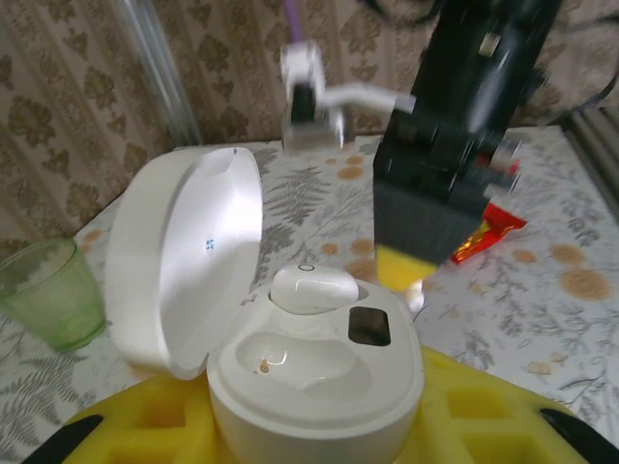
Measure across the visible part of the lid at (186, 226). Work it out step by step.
Real size ≈ 3.8 cm
Endpoints: (167, 370), (197, 147)
Size in the image = √((197 - 167)² + (370 - 147)²) = 225 px
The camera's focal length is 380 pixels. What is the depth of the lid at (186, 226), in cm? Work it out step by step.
Distance = focal length · real size / size in the image = 380 · 3.8 / 225 = 6.4 cm
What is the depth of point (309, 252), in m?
0.440
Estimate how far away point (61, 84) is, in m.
0.565
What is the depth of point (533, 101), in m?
0.617
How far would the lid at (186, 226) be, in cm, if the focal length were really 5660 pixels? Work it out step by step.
Distance = focal length · real size / size in the image = 5660 · 3.8 / 225 = 95.6 cm
